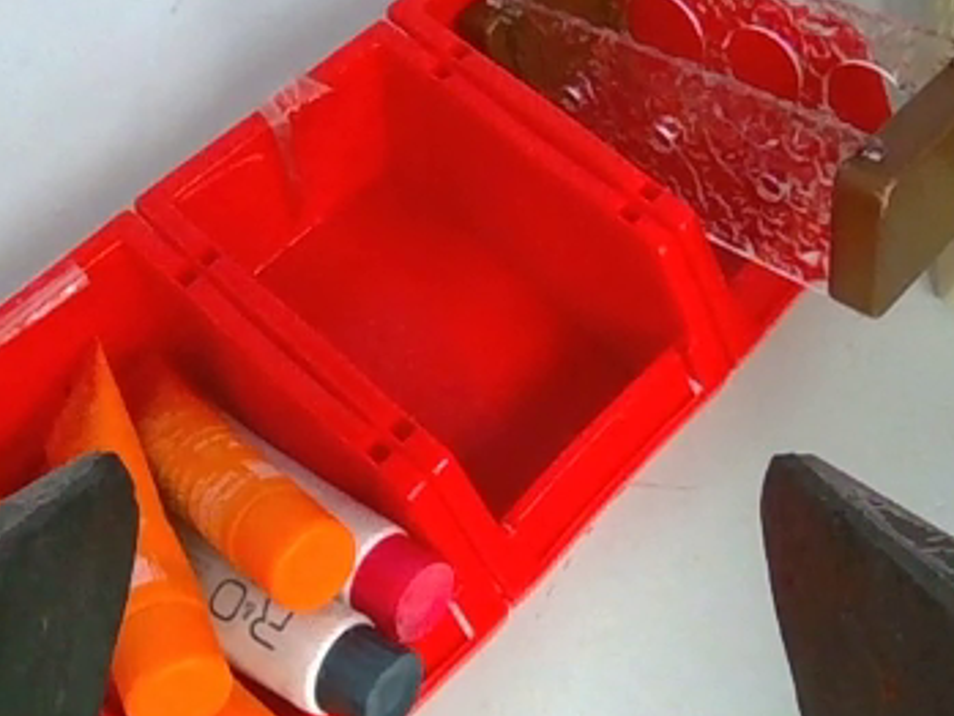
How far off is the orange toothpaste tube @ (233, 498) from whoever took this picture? 34.3 centimeters.
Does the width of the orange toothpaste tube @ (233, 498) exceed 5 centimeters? No.
